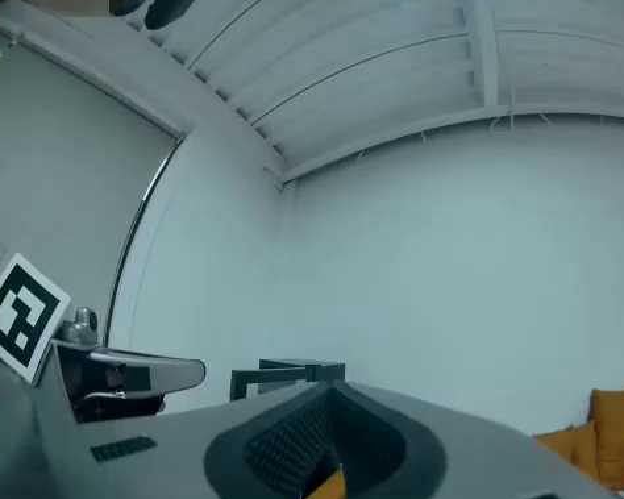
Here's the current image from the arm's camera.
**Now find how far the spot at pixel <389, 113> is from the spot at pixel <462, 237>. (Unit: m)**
around 1.121 meters

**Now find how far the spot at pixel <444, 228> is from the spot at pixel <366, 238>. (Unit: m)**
around 0.500 meters

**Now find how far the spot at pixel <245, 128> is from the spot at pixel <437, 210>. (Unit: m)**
around 1.630 meters

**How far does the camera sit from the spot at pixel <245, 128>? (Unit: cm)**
around 160.6 centimeters

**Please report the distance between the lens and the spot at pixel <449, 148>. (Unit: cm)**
around 123.9 centimeters

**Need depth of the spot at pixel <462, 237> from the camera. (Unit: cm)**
around 96.9 centimeters

